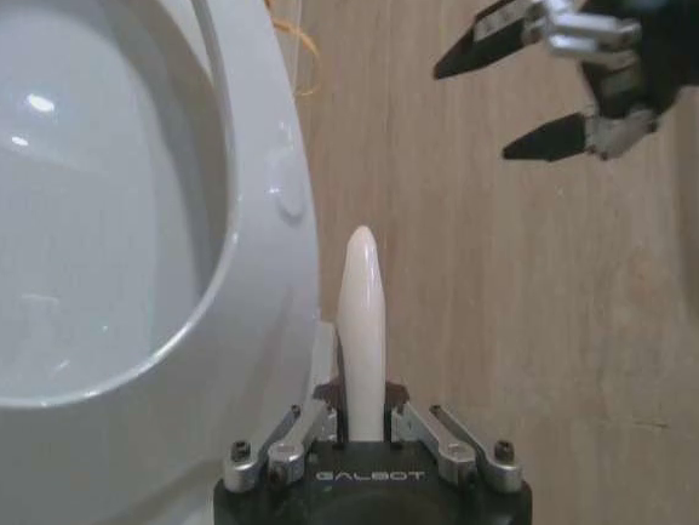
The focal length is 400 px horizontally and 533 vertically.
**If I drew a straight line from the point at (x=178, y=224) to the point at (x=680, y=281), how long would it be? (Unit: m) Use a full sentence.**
The actual distance between the point at (x=178, y=224) and the point at (x=680, y=281) is close to 0.523m.

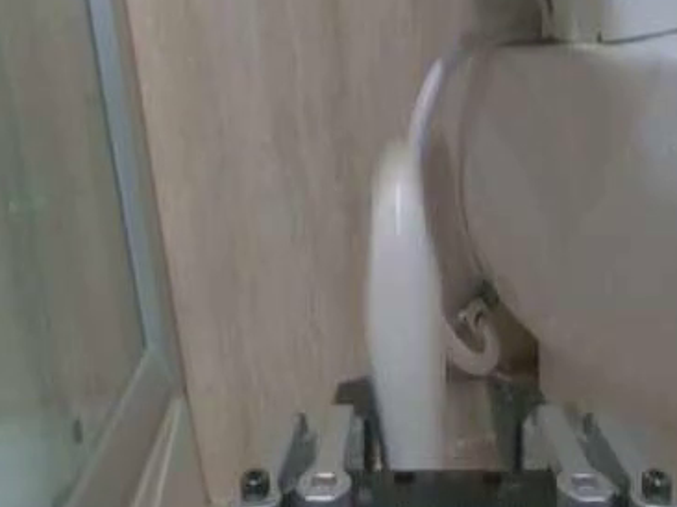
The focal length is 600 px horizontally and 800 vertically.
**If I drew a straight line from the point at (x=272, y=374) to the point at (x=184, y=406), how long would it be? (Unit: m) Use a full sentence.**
The actual distance between the point at (x=272, y=374) and the point at (x=184, y=406) is close to 0.106m.

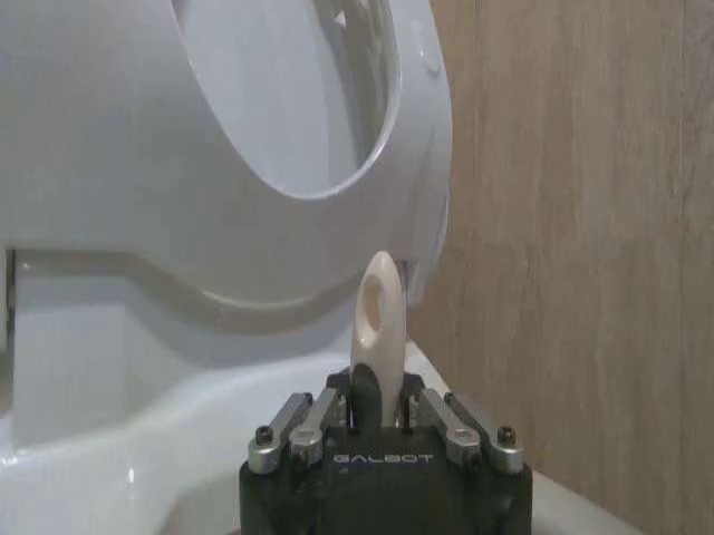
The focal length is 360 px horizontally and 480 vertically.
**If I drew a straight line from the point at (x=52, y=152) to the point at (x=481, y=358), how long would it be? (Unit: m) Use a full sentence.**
The actual distance between the point at (x=52, y=152) and the point at (x=481, y=358) is close to 0.649m.

